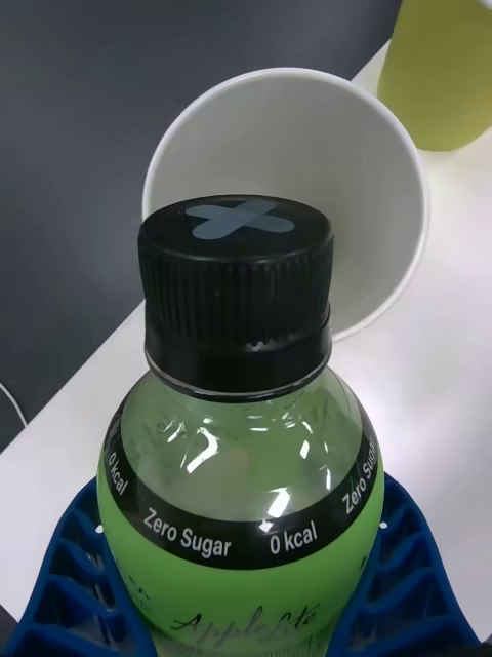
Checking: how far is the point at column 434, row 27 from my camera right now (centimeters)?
34 centimeters
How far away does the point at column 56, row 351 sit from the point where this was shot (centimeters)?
123 centimeters
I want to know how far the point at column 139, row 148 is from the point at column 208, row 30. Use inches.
18 inches
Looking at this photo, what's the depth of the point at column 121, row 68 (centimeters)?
128 centimeters
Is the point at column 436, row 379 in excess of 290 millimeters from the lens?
Yes
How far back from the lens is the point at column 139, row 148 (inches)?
50 inches
